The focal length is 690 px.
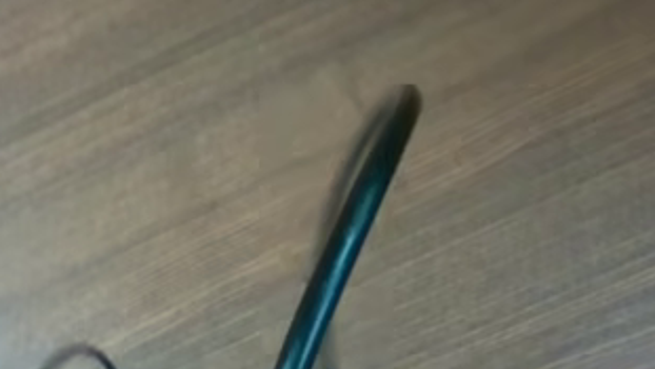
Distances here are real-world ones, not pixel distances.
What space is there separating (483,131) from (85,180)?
0.734 ft

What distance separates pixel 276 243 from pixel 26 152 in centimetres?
16.9

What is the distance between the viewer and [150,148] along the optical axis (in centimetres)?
38.9

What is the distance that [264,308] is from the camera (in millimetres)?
343

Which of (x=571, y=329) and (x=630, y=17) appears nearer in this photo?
(x=571, y=329)

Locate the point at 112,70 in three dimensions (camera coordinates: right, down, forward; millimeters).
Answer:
(-135, -71, 416)

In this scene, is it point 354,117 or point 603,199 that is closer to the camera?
point 603,199

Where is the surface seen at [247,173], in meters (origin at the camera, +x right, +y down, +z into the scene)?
(-0.045, -0.006, 0.376)

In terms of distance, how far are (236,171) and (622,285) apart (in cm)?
19.9

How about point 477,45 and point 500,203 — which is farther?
point 477,45

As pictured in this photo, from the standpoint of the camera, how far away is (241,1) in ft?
1.40

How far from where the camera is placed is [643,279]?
0.33 metres

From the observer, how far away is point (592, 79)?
0.38 m

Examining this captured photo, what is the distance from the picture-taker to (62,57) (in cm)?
42.4

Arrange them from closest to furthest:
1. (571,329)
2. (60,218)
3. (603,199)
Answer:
(571,329) → (603,199) → (60,218)

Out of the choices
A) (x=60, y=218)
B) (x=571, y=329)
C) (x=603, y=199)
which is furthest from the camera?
(x=60, y=218)

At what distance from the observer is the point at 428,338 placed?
33.0 centimetres

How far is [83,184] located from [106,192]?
1.7 centimetres

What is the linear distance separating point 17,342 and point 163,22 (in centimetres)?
21.3

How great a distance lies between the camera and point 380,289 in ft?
1.12

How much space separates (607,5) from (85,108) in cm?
30.7

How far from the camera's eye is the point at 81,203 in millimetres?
379

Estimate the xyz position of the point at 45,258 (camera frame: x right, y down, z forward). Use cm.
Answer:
(-15.8, 4.1, 36.7)
